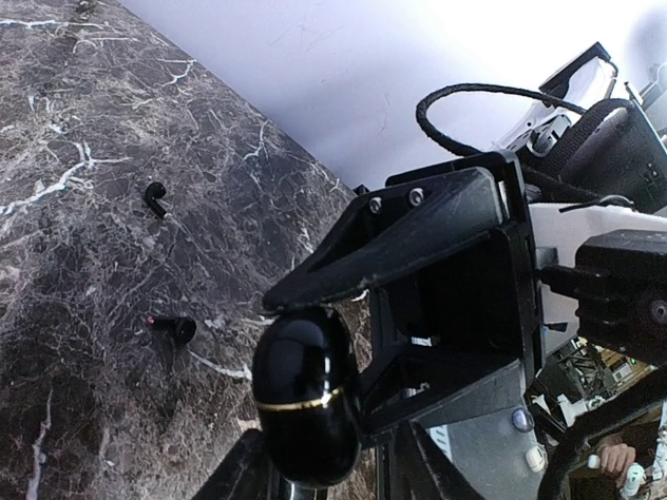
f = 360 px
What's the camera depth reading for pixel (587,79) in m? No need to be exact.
0.29
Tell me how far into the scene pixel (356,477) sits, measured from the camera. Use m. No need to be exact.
0.25
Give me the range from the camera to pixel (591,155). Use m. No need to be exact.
0.15
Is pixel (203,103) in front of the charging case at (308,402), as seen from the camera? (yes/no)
no
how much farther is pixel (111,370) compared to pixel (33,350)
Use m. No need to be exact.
0.03
